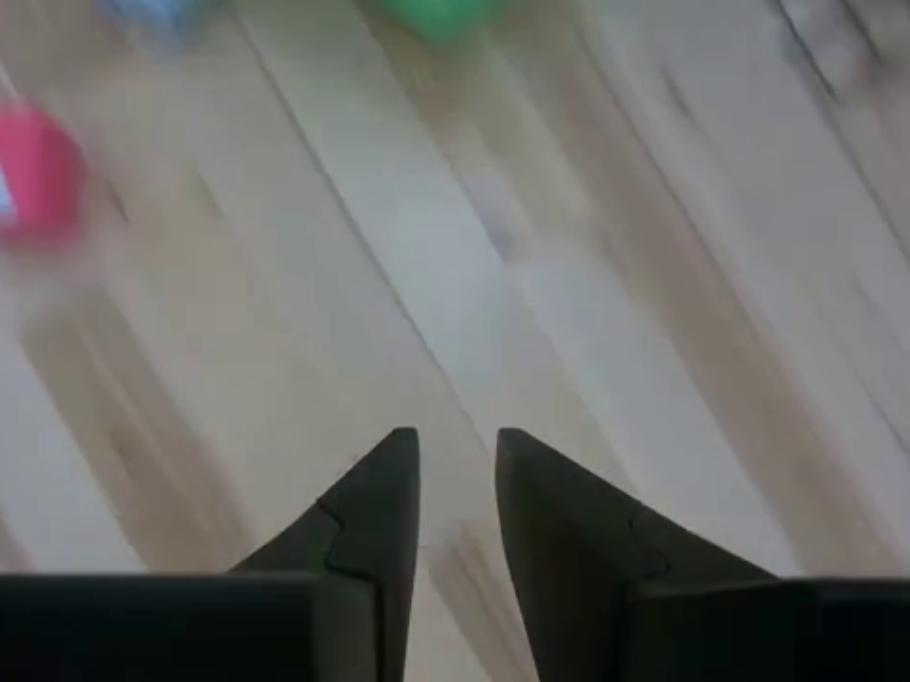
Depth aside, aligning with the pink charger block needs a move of 14.2 cm left and 4.4 cm up.
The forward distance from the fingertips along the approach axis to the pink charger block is 11.9 cm.
